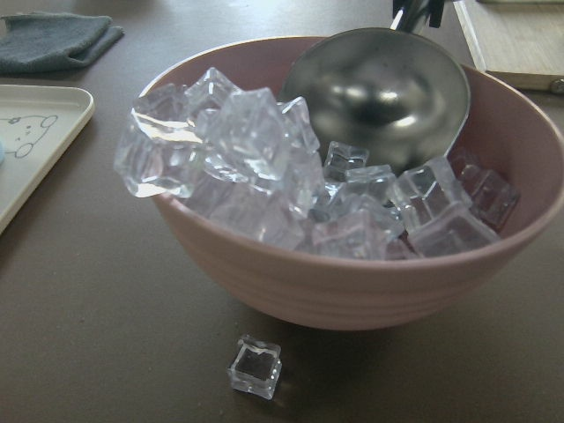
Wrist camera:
Input: Let me know the depth of pixel <539, 137>. Round it.
Output: 0.19m
Input: When you look at this photo, can you tell me which of the two, pixel <477, 269> or pixel <203, 404>, is positioned farther away from the camera that took it?
Output: pixel <203, 404>
Input: Give the 3D distance separating pixel <246, 397> and pixel <425, 338>. Round it.
Output: 0.10m
Input: Please identify which of pixel <425, 338> and pixel <268, 234> is nearest the camera.
Output: pixel <268, 234>
